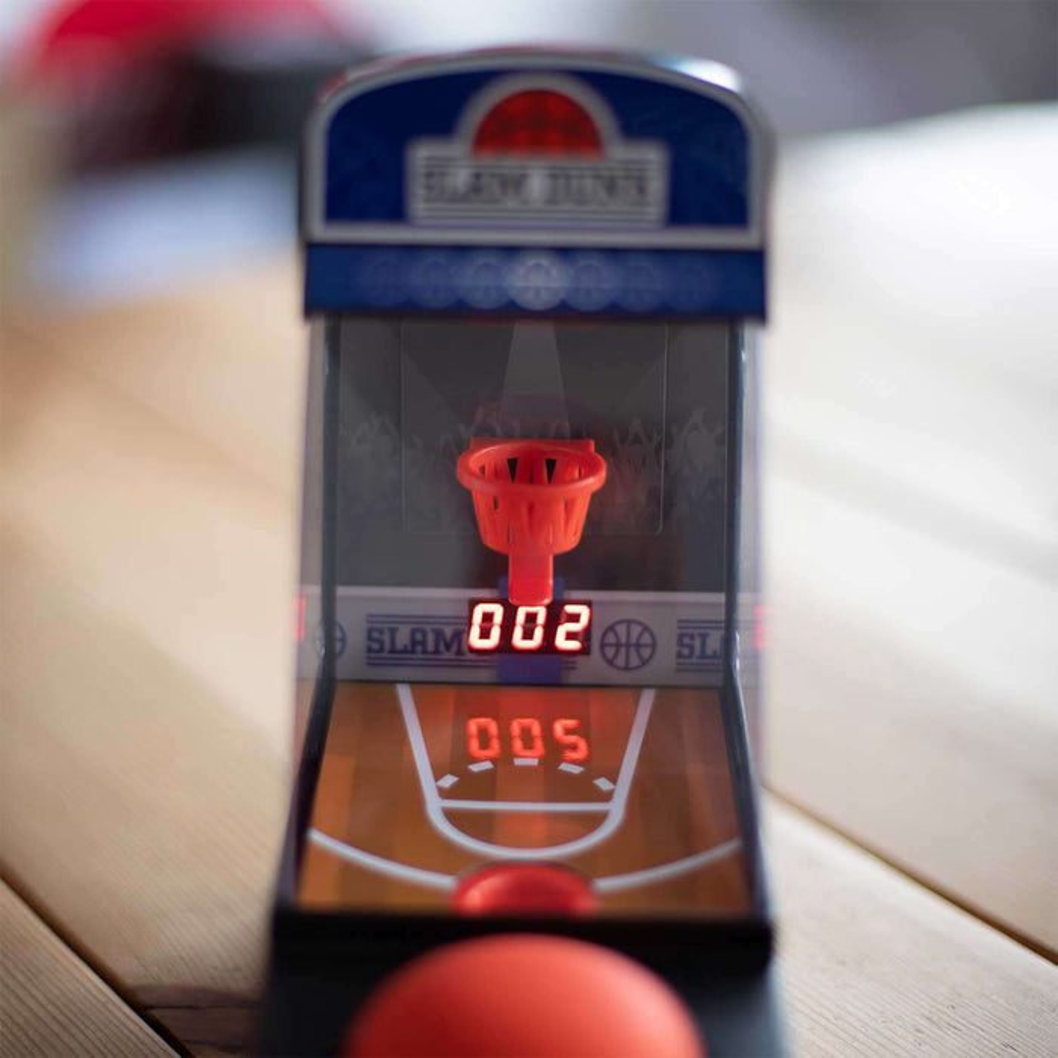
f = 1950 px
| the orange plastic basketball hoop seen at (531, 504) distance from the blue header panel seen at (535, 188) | 6.0 cm |
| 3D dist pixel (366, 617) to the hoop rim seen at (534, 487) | 4.6 cm |
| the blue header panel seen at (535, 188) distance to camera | 34.4 cm |
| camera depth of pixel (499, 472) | 37.9 cm |
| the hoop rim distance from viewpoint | 36.6 cm |
